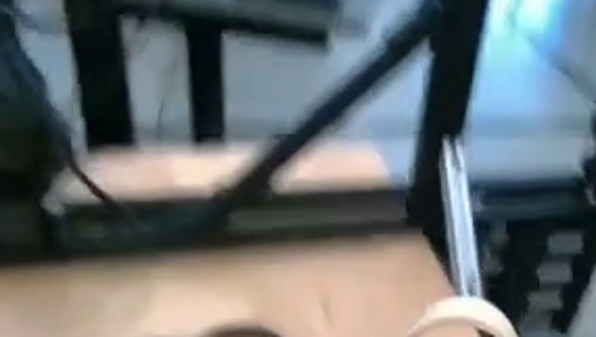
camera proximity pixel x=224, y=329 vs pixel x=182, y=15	Pixel x=224, y=329.
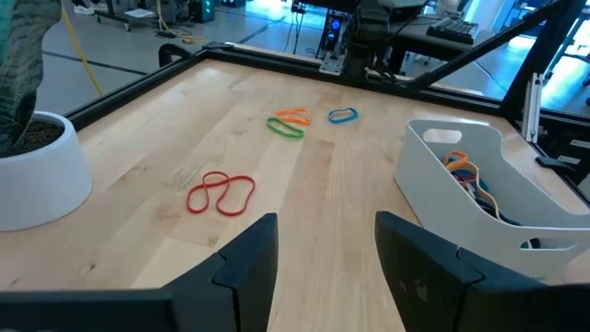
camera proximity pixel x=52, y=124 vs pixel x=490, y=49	Pixel x=52, y=124.
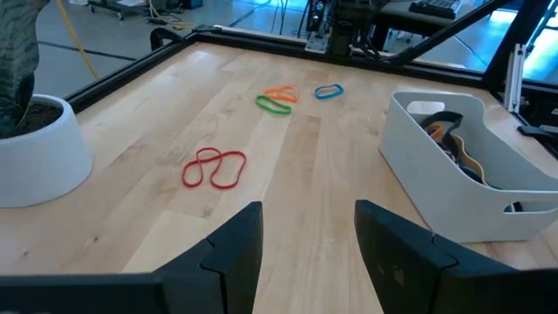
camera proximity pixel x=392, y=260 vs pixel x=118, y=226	Pixel x=392, y=260.
